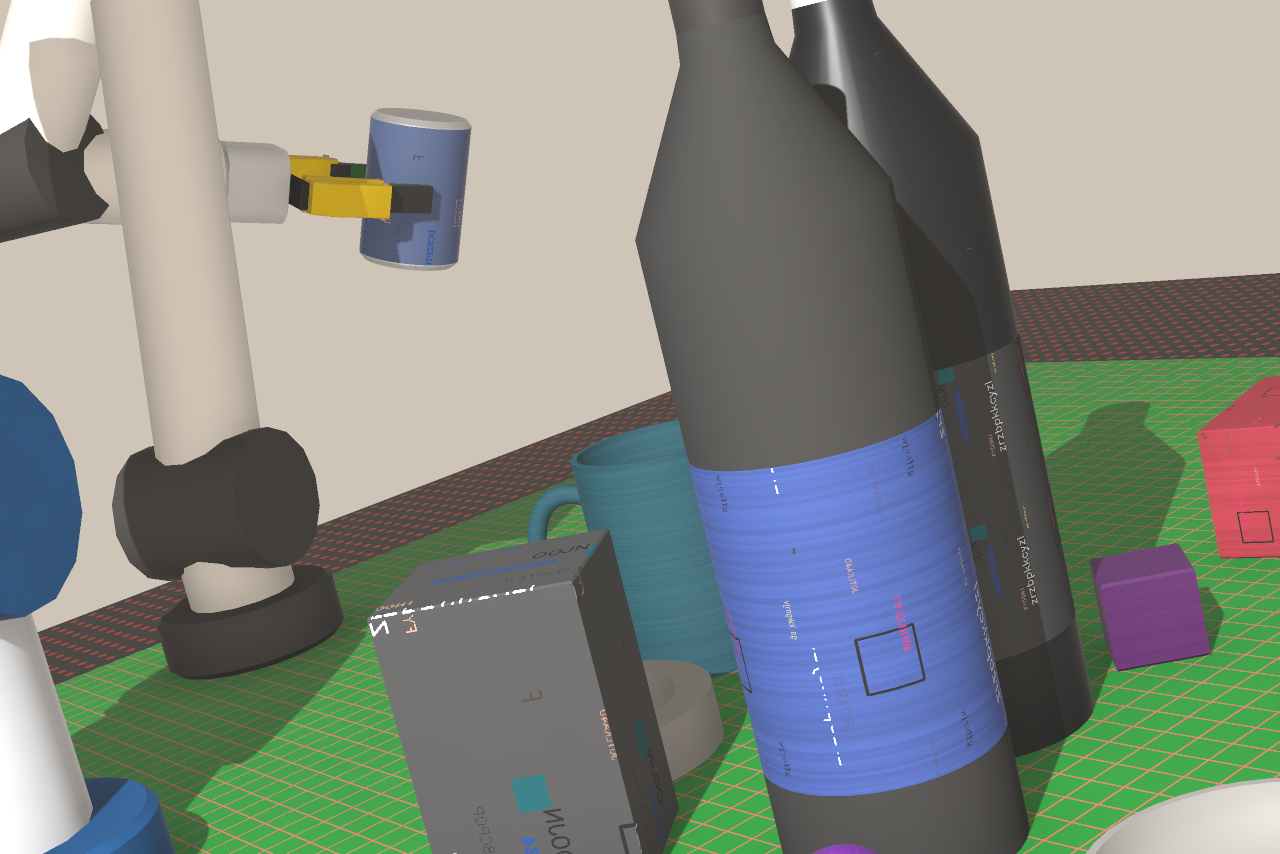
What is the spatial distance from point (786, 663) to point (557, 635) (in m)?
0.091

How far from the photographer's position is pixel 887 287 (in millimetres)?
593

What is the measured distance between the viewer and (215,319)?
1.101 meters

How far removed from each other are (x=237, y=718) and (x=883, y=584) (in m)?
0.516

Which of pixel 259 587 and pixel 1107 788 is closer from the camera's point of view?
pixel 1107 788

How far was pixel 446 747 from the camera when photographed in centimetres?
67.7

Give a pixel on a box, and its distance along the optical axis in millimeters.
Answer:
(526, 702), 668 millimeters

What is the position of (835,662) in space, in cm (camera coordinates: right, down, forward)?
(6.4, 7.7, 60.4)

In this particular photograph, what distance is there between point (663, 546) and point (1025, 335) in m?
5.088

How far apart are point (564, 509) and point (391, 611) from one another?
25.17 inches

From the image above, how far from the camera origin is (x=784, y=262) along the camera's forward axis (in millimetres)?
578

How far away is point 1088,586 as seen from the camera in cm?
88.4

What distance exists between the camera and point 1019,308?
6.296m

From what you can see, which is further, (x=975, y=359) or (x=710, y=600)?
(x=710, y=600)

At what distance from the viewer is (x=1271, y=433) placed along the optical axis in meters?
0.844

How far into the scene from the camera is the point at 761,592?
610mm

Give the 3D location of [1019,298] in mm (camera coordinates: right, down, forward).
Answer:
(1333, -451, 6489)

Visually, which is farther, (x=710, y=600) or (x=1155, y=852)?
(x=710, y=600)
